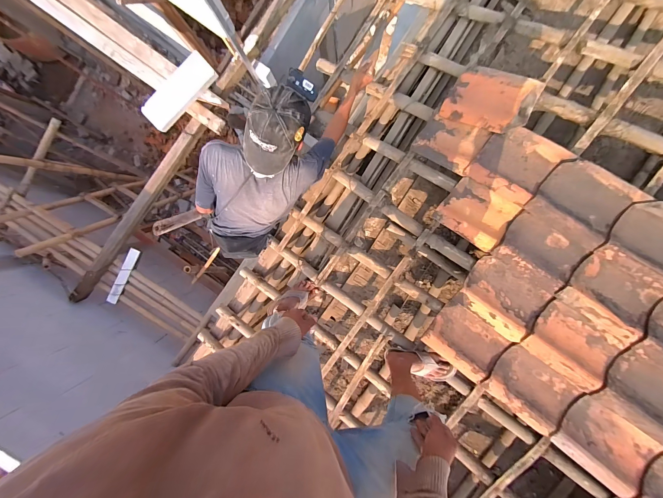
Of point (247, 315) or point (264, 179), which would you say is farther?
point (247, 315)

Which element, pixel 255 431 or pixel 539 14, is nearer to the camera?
pixel 255 431

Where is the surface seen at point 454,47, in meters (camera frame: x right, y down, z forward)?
(0.539, -0.883, 1.256)

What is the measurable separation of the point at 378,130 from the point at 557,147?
0.716 meters

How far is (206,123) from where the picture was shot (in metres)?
2.110

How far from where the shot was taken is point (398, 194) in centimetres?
146.4

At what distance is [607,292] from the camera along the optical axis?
96.0cm

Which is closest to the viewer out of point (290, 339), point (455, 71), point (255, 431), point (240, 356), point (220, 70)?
point (255, 431)

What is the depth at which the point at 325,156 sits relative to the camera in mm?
1150

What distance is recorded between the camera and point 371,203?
4.089 ft

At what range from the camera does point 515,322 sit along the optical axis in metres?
1.017

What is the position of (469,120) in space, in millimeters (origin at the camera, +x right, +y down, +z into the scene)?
(540, -499, 1116)

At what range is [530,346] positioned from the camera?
0.993 meters

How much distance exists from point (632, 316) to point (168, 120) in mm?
2612

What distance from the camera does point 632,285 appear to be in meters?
0.923

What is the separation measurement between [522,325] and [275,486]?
1.050 m

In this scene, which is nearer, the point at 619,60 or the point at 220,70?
the point at 619,60

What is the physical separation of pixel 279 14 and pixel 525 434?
278.2 centimetres

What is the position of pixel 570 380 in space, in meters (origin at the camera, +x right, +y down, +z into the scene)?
(0.804, 0.442, 0.961)

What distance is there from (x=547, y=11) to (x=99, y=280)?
3231mm

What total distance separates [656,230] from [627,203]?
12.3 cm

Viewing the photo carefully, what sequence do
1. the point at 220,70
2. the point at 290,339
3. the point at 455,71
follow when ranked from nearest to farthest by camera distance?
1. the point at 290,339
2. the point at 455,71
3. the point at 220,70

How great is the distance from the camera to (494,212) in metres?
1.097
